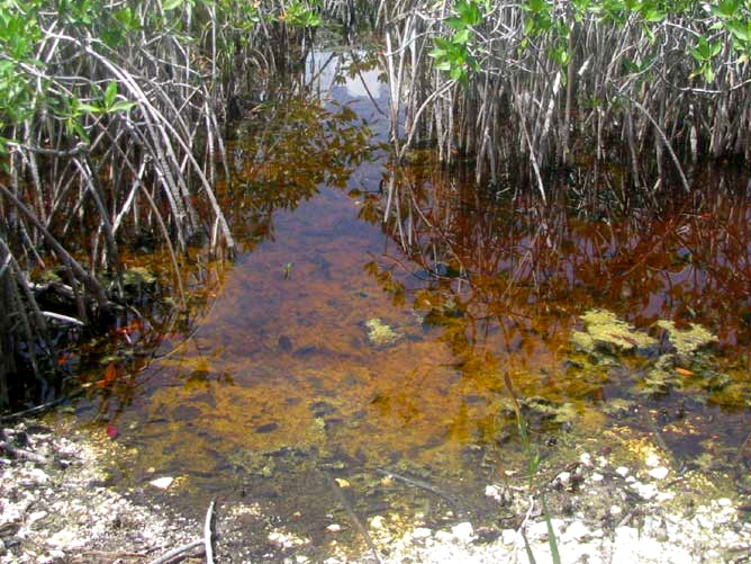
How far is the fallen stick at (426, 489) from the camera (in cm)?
244.3
